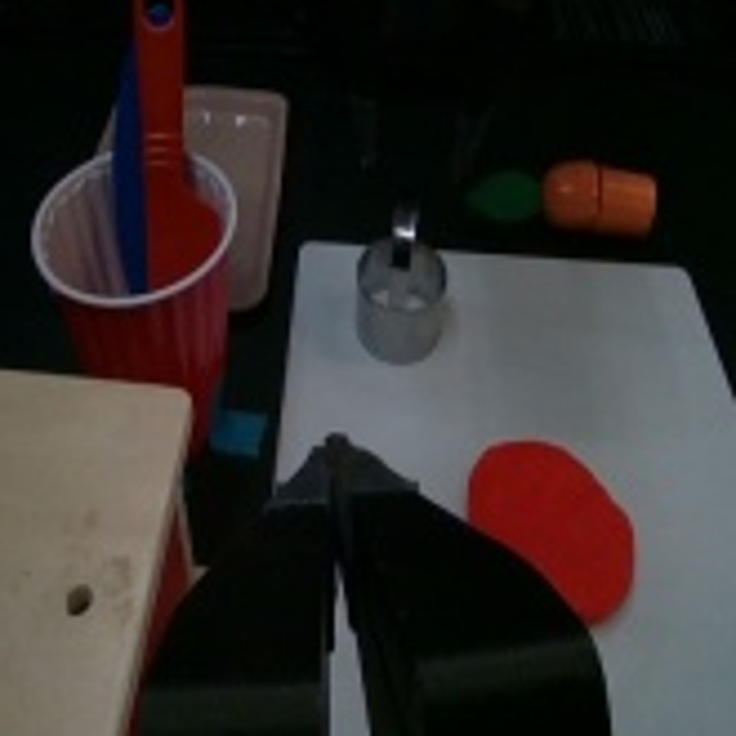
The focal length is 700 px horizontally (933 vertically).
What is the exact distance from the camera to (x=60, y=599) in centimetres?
20.9

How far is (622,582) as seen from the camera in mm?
339

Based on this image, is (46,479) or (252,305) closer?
(46,479)

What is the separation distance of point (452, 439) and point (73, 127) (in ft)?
1.218

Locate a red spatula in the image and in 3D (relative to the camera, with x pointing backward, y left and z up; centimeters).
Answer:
[158,104], at (-32.5, 10.0, 9.4)

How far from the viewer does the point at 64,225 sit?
330 mm

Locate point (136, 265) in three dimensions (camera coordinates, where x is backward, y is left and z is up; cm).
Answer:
(-34.1, 11.6, 3.8)

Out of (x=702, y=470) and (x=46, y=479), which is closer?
(x=46, y=479)

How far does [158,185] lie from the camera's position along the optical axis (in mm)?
335

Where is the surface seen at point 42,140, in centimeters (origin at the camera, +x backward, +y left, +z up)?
(-53.8, 25.9, 13.6)

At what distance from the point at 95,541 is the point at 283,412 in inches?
7.01

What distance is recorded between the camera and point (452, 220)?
497 mm

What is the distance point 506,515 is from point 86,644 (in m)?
0.215

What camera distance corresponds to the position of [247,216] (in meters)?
0.481

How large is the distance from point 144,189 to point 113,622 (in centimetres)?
18.1

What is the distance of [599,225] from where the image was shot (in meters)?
0.490

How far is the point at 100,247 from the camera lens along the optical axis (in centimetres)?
34.8

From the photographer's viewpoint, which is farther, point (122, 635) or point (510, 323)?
point (510, 323)
